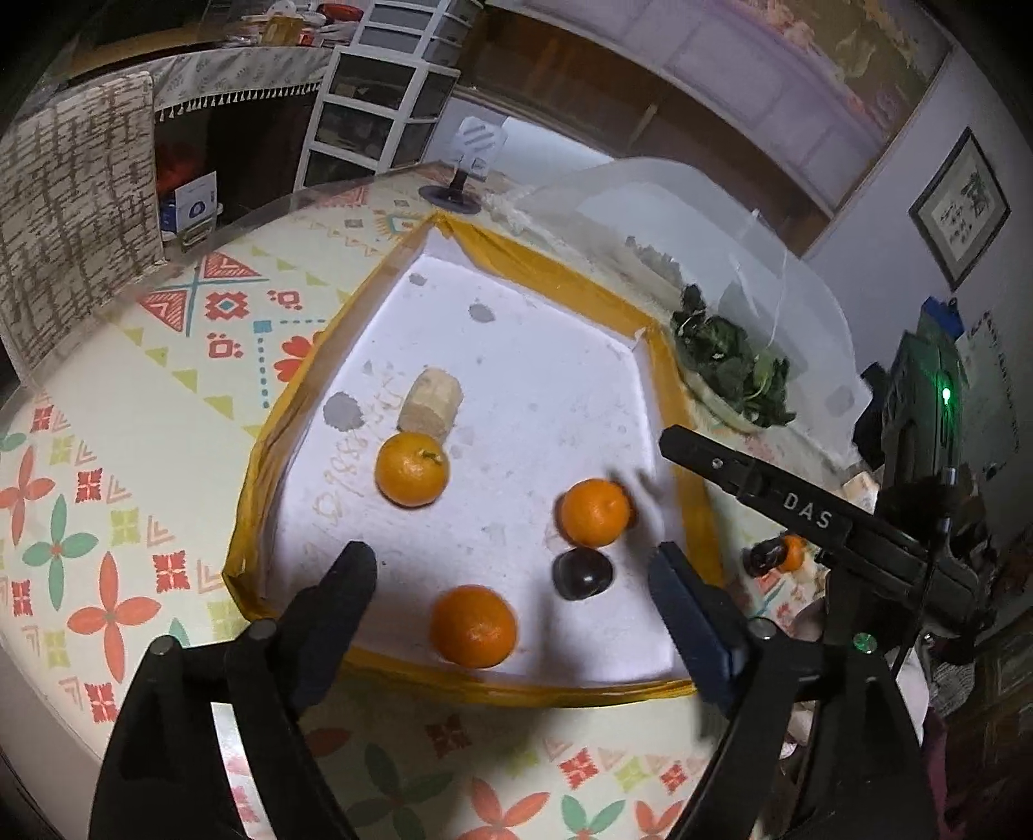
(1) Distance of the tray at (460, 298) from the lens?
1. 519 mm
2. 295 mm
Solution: 2. 295 mm
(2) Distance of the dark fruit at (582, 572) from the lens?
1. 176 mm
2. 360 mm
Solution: 1. 176 mm
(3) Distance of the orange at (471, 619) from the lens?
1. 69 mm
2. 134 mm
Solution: 2. 134 mm
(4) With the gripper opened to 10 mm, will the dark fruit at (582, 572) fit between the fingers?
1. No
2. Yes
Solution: 1. No
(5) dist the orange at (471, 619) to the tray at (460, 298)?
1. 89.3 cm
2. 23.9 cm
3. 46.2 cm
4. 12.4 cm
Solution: 2. 23.9 cm
